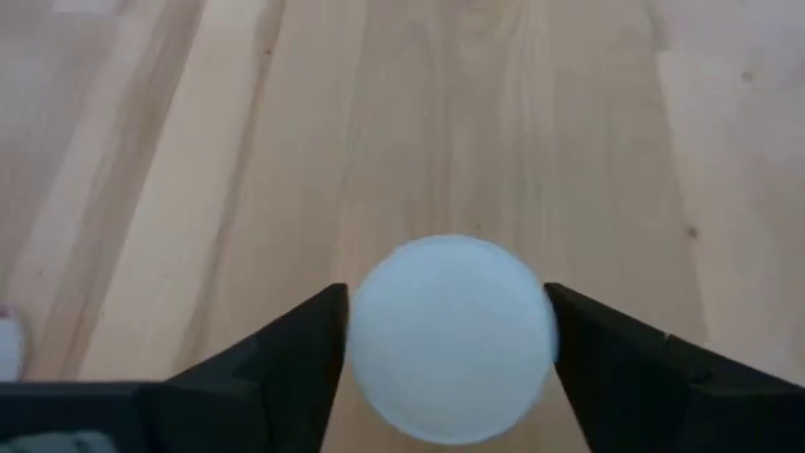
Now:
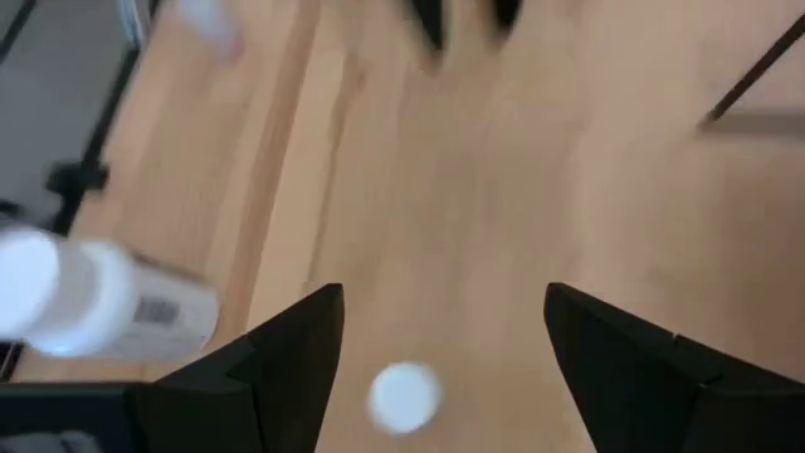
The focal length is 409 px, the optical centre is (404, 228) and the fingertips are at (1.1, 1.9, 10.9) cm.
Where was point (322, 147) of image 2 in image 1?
[242, 71]
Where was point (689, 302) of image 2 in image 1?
out of view
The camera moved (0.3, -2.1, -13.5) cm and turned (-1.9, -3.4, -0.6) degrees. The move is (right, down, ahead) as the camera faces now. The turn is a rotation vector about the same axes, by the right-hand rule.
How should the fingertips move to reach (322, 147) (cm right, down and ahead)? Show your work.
In image 1: (242, 71)
Lens distortion: small
With the camera's turn undone = (242, 71) rotated by (1.9, 3.4, 0.6) degrees = (269, 57)
Parallax in y = 57 - 147 = -90 px
Pixels from centre = 57 - 228 = -171 px
Depth = (focal length × move down - pixels from centre × move ahead) / parallax = (409 × (-2.1) - (-171) × (-13.5)) / (-90) = (-858.9 - 2308.5) / (-90) = -3167.4 / (-90) = 35.2 cm
Right of the camera = (x - centre x) × depth / focal length = (322 - 404) × 35.2 / 409 = -7.1 cm
Down from the camera = (y - centre y) × depth / focal length = (147 - 228) × 35.2 / 409 = -7.0 cm
From the fingertips = (right, down, depth) - fingertips = (-7.1, -7.0, 35.2) - (1.1, 1.9, 10.9) = (-8.2, -8.9, 24.3) cm
Between the fingers? no
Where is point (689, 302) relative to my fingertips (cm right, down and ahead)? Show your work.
In image 1: out of view, so can't triangulate
Estimated depth ≈ 27.0 cm
Right of the camera ≈ 19.1 cm
Down from the camera ≈ 4.9 cm
From the fingertips = (right, down, depth) - fingertips = (19.1, 4.9, 27.0) - (1.1, 1.9, 10.9) = (18.0, 3.0, 16.1) cm
Between the fingers? no
